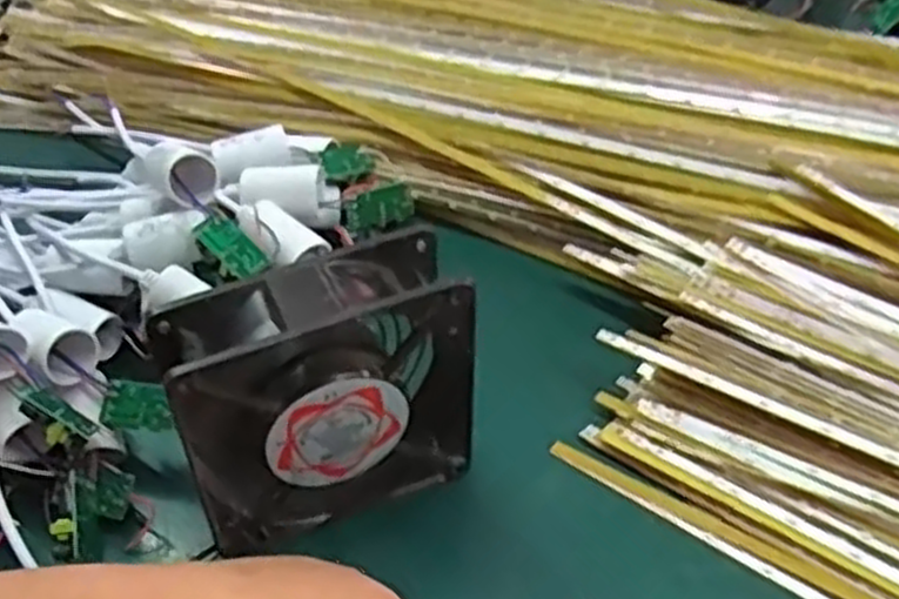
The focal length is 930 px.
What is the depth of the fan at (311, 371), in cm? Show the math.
Edges: (173, 425), (476, 322)
True span ≈ 13.2 cm
Apparent span = √((476 − 173)² + (425 − 322)²) = 320 px
Depth = focal length × true span ÷ apparent span = 930 × 13.2 ÷ 320 = 38.4 cm
